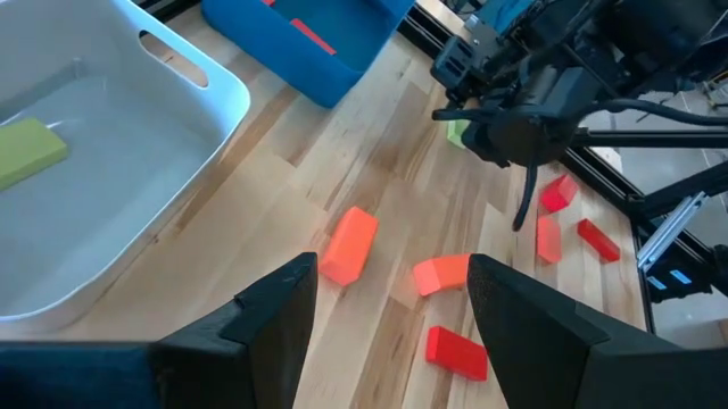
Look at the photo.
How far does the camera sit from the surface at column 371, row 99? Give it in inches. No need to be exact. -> Close to 18 in.
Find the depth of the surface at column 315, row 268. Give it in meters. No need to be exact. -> I'd say 0.10 m.
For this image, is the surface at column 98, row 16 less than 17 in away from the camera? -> yep
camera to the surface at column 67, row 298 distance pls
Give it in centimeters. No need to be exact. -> Estimated at 17 cm.
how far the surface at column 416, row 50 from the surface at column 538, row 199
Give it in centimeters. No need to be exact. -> Close to 29 cm.
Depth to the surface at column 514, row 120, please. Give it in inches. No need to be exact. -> About 11 in.
